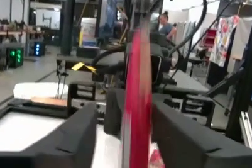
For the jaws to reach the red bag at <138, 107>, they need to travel 0.5 cm to the right, 0.8 cm up and 0.9 cm back.
